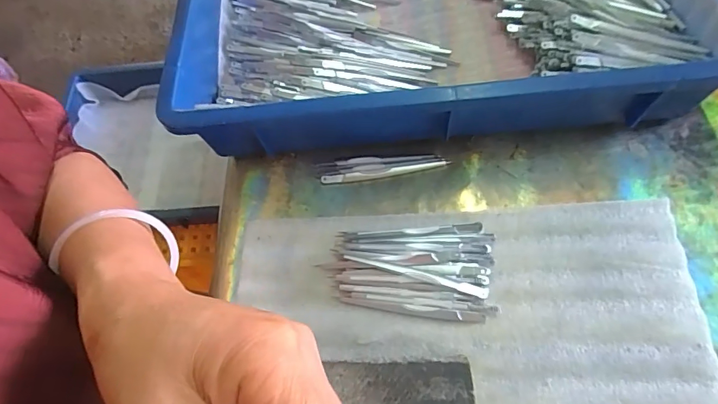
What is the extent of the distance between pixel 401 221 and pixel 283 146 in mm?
114

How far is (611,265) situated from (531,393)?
0.357ft

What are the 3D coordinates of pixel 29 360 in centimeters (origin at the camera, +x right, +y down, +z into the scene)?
(-13.4, 6.4, 17.6)

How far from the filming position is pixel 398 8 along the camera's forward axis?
42.9 cm

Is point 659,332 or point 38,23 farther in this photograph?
point 38,23

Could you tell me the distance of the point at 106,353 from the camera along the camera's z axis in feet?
0.521

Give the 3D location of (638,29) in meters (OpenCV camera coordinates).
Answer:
(0.224, -0.138, 0.347)

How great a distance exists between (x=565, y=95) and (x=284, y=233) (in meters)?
0.229

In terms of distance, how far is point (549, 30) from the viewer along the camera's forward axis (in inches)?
14.26

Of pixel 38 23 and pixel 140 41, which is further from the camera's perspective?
pixel 38 23

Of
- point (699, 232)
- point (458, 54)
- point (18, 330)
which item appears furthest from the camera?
point (458, 54)

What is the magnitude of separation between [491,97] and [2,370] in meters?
0.296

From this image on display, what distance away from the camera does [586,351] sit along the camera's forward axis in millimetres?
286

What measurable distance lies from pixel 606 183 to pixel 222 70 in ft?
1.140

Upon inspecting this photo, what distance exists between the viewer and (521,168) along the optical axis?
354 mm

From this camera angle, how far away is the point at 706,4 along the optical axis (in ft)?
1.068

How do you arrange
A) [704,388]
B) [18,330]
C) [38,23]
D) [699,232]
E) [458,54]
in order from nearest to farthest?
[18,330]
[704,388]
[699,232]
[458,54]
[38,23]

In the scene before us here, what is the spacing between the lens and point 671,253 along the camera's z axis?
0.310m

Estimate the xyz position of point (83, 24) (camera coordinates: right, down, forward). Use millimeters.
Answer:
(-867, -558, 1363)

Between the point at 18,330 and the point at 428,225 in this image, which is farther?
the point at 428,225

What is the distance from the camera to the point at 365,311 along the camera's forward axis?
313 millimetres

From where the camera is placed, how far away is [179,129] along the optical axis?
0.319m

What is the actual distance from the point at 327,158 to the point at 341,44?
0.371 feet
